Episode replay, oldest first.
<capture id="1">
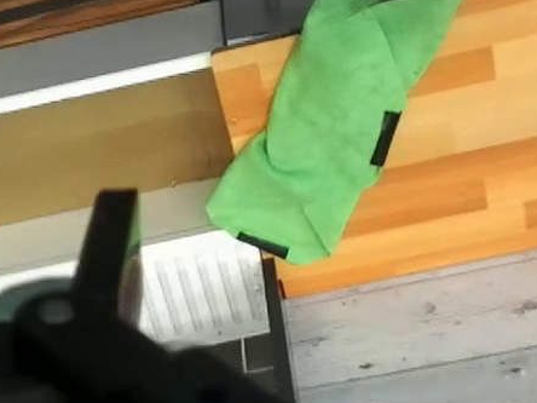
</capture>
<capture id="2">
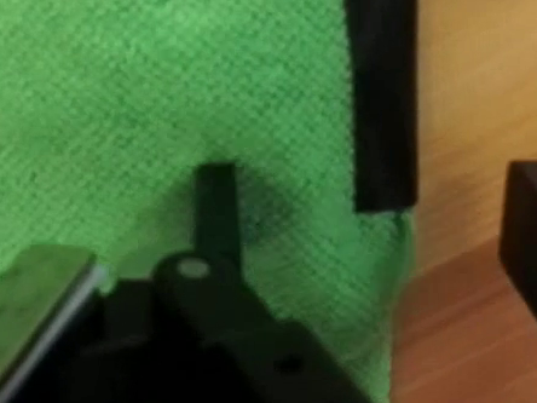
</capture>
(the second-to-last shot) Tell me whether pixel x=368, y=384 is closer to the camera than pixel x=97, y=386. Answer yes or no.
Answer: No.
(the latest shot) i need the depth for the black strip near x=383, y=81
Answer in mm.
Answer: Depth: 166 millimetres.
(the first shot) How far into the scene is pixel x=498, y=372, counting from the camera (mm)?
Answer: Roughly 682 millimetres from the viewpoint.
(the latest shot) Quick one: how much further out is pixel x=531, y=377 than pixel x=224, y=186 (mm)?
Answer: Approximately 59 millimetres.
